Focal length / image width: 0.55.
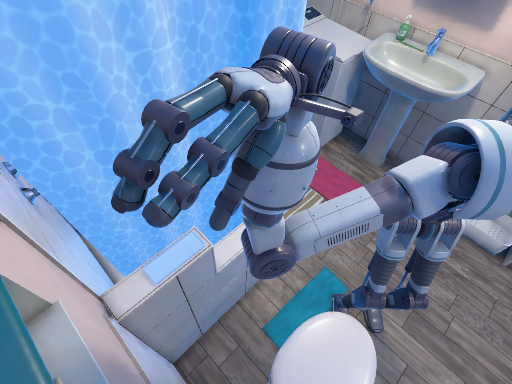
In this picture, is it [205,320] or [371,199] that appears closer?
[371,199]

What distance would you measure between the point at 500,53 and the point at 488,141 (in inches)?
66.19

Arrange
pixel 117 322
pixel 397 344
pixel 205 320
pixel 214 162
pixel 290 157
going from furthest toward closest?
pixel 397 344, pixel 205 320, pixel 117 322, pixel 290 157, pixel 214 162

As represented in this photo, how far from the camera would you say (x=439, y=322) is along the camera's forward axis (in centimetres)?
176.8

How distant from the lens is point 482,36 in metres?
1.74

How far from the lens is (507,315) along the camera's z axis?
181.5cm

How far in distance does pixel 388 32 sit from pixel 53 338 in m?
2.50

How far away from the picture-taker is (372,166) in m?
2.53

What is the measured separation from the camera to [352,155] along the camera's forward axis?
260.4 centimetres

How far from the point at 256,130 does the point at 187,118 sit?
4.12 inches

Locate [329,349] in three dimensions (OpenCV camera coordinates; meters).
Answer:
(0.314, 0.672, 1.236)

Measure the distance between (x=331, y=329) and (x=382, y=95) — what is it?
1918 mm

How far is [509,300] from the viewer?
1.87 meters

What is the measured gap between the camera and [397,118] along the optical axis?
2.13m

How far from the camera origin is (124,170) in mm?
175

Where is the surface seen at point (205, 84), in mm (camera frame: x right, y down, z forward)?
(-36, -77, 207)

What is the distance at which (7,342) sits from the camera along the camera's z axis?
0.13 m

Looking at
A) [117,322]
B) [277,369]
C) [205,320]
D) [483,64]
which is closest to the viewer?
[117,322]

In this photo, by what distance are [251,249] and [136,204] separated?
500 mm

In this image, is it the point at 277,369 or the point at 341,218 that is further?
the point at 277,369

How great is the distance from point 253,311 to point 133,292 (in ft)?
3.33

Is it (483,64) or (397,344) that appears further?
(483,64)

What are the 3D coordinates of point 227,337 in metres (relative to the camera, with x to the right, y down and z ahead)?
(-0.163, 0.831, 1.655)
